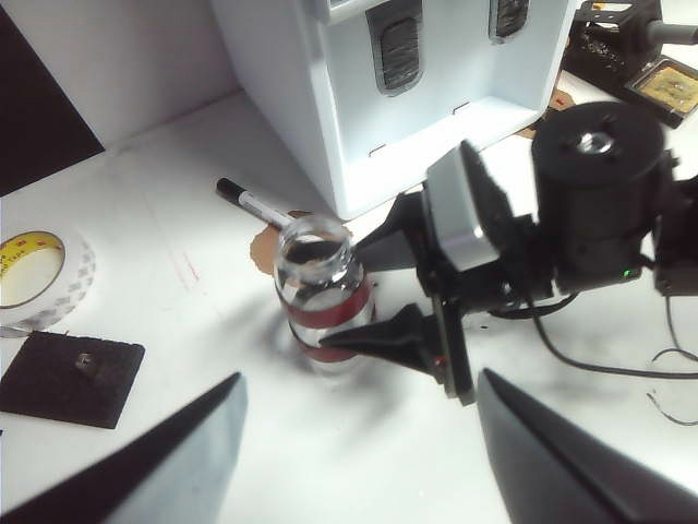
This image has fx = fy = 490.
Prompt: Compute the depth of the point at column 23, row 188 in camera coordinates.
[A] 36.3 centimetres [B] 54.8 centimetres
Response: B

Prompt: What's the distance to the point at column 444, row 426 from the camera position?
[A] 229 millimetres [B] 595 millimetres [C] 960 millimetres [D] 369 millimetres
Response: D

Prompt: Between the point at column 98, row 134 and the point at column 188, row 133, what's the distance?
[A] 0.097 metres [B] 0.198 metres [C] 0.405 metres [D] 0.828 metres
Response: A

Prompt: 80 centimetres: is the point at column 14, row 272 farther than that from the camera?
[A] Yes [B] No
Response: B

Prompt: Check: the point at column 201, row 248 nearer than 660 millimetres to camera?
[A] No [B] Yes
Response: B

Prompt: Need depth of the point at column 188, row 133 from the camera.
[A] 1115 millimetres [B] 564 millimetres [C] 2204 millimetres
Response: B

